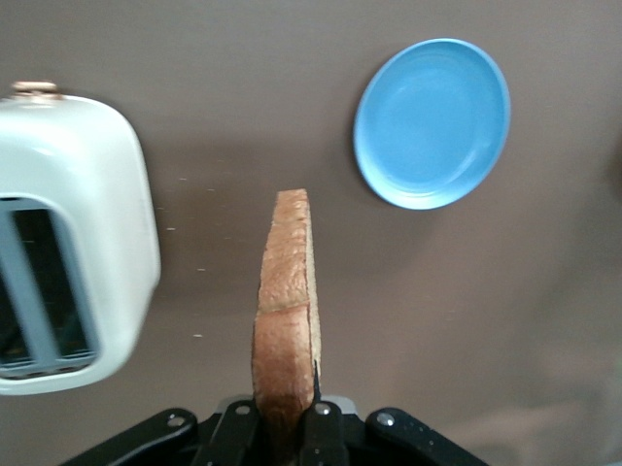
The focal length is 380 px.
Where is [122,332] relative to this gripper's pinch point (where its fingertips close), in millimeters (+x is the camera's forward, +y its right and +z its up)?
(146, -148, -17)

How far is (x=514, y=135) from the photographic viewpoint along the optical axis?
506 millimetres

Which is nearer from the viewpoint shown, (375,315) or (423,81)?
(423,81)

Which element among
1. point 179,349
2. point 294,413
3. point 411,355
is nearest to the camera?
point 294,413

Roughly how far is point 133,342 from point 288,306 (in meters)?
0.267

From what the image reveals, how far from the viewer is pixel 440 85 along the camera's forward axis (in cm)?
44.8

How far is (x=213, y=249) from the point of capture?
1.534 ft

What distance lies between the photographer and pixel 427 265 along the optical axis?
55.7cm

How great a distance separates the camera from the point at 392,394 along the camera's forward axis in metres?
0.650

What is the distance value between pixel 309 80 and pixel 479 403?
0.659m

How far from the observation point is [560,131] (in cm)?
52.0

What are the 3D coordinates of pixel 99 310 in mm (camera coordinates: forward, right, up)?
(290, -167, -57)

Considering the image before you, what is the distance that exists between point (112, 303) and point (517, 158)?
1.715ft

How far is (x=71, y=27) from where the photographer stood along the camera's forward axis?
34.8cm

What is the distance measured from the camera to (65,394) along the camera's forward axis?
50.0cm

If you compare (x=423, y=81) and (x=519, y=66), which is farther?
(x=519, y=66)

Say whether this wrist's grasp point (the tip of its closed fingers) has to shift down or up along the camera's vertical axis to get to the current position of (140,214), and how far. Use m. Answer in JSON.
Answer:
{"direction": "up", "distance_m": 0.085}

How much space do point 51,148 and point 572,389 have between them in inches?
37.61

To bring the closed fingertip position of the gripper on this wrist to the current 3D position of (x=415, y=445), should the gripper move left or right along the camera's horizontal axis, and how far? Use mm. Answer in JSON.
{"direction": "right", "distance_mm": 37}

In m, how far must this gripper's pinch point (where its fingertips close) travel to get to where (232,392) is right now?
0.452

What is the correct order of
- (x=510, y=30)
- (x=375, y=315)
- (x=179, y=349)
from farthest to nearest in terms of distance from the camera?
(x=375, y=315) > (x=179, y=349) > (x=510, y=30)

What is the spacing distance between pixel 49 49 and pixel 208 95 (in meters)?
0.147

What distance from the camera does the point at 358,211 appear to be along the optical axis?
19.48 inches

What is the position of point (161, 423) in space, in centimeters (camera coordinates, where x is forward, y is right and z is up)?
(10.8, -4.4, -5.4)

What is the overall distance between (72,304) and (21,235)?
6.6 cm

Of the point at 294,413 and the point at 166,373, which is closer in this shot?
the point at 294,413

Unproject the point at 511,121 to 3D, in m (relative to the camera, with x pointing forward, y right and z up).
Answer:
(0.497, 0.262, 0.153)
